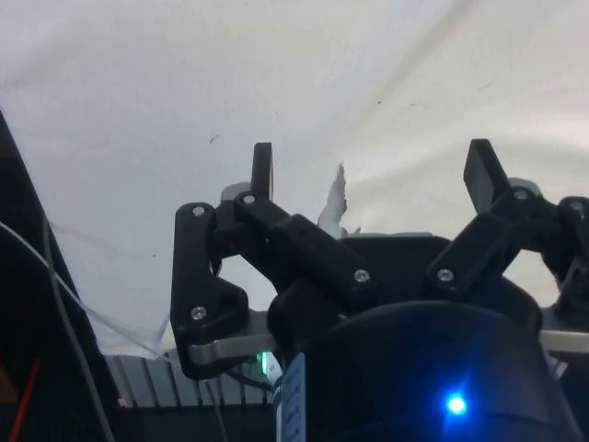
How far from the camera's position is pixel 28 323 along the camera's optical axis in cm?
128.6

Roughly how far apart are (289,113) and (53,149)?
27.4 centimetres

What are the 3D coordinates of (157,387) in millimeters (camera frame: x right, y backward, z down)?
(-252, -1021, 284)

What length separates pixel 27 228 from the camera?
0.742 m

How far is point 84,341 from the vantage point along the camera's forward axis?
3.037 ft

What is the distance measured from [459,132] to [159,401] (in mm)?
750

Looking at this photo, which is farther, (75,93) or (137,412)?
(137,412)

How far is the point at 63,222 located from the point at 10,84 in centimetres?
20.0

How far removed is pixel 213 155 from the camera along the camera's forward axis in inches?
25.64

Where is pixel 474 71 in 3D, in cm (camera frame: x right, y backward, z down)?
(18.4, -58.3, -16.5)

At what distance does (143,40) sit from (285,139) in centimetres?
18.1

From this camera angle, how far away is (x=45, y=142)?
0.639 meters

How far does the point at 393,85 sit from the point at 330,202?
169 mm

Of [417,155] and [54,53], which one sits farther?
[417,155]

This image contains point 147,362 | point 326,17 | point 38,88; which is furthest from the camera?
point 147,362

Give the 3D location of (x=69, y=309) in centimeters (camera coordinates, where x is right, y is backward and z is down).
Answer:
(-34.8, -86.3, 12.1)

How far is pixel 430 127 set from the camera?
630mm

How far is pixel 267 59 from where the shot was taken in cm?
56.9

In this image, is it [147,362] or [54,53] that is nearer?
[54,53]

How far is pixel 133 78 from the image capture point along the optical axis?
58.2cm

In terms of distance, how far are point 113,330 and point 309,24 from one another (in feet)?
1.933

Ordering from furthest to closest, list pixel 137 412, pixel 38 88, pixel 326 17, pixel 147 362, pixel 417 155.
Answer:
pixel 137 412, pixel 147 362, pixel 417 155, pixel 38 88, pixel 326 17

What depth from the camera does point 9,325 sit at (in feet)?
4.229
